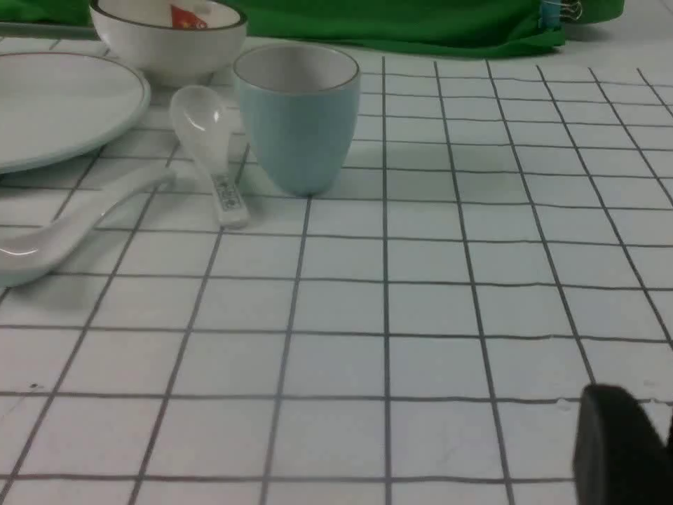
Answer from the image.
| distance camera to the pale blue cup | 366mm |
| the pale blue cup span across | 69mm |
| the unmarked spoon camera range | 362mm |
